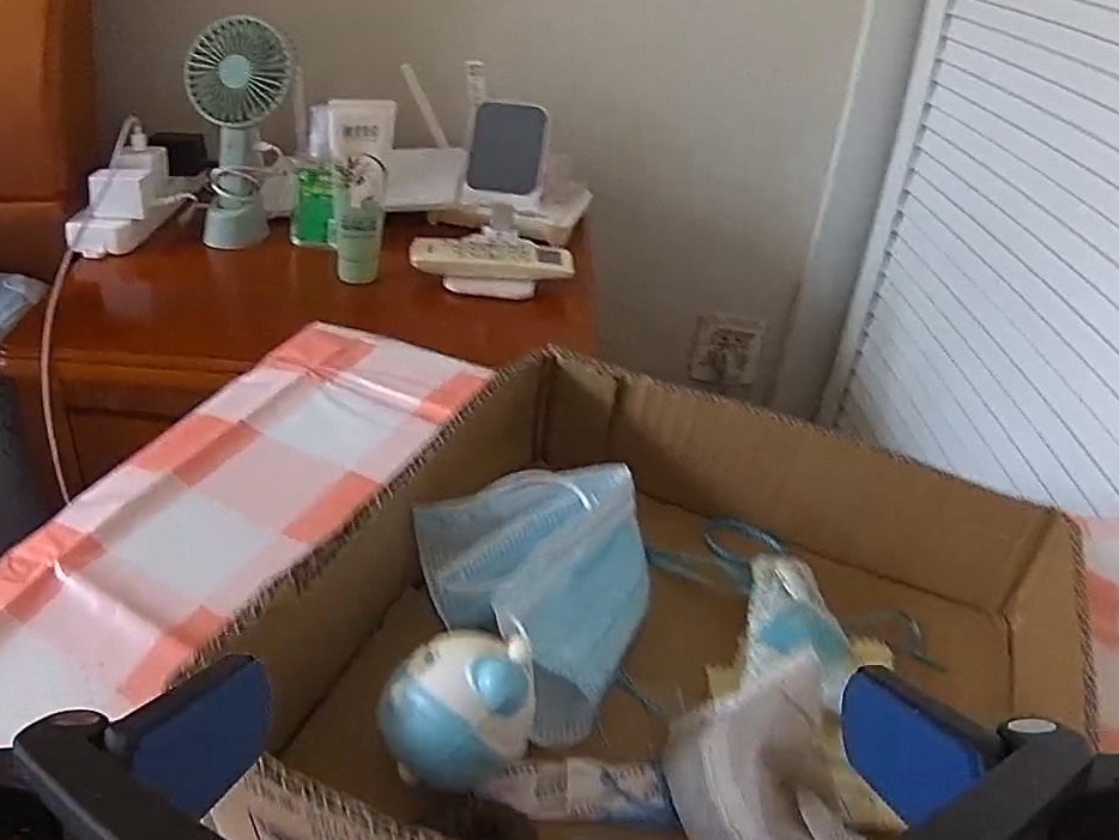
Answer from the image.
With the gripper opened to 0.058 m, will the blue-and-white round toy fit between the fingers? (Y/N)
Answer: Y
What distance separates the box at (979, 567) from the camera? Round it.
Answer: 0.36 m.
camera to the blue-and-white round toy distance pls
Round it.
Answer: That's 0.24 m.
